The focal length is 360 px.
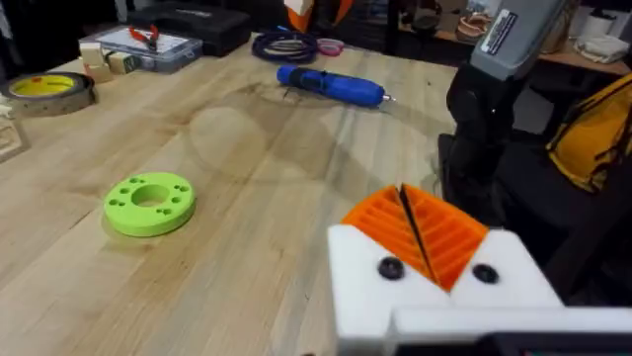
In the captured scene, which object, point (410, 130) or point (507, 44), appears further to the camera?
point (410, 130)

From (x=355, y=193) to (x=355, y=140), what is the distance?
130mm

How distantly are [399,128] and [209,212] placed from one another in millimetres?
354

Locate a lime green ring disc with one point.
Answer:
[148, 202]

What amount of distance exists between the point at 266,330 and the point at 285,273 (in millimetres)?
60

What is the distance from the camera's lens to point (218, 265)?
342 millimetres

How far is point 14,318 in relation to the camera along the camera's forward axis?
0.924 feet

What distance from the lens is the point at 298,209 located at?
417mm

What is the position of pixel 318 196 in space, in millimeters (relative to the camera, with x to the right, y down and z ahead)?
(6, 18, 440)

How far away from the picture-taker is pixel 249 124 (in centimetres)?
56.4

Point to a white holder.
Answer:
[499,282]

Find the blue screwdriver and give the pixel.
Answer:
[331, 86]

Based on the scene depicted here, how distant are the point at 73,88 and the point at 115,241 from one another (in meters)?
0.323

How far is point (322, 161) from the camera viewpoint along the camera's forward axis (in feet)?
1.642

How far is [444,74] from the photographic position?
0.836 meters

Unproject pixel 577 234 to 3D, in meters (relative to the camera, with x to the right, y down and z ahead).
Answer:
(0.179, 0.036, 0.243)

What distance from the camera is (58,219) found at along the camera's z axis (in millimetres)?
369

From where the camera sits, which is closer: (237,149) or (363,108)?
(237,149)

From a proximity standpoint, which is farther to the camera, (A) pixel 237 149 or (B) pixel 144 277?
(A) pixel 237 149

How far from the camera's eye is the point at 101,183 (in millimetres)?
418
